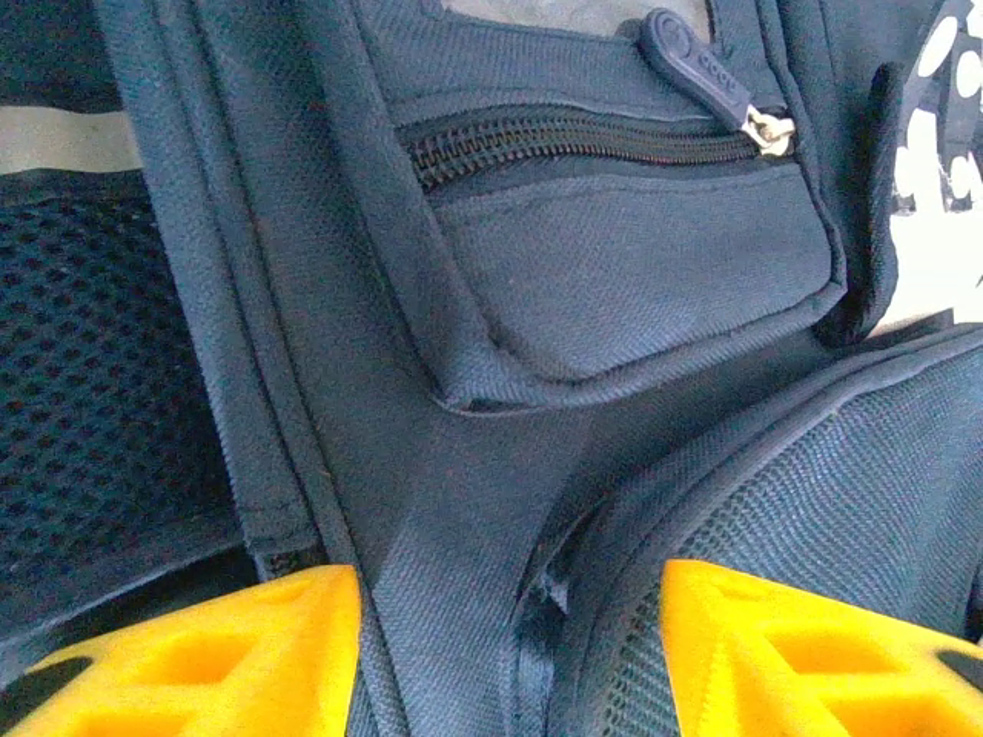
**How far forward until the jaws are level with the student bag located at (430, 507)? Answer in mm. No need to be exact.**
approximately 8mm

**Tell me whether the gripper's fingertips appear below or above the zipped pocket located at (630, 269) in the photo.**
below

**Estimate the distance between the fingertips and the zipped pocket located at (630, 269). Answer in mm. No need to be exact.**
approximately 58mm

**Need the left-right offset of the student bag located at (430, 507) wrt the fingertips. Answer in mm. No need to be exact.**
left 12mm

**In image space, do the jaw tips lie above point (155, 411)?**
no

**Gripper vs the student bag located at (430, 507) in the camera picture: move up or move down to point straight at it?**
up

